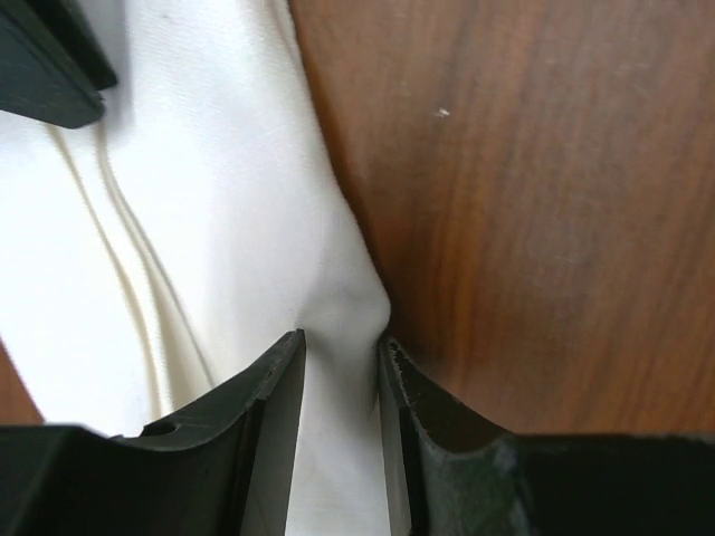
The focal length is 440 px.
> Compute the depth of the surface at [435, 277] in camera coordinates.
14.0 cm
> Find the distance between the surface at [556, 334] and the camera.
13.7 cm
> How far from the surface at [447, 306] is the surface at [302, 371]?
5.1 cm
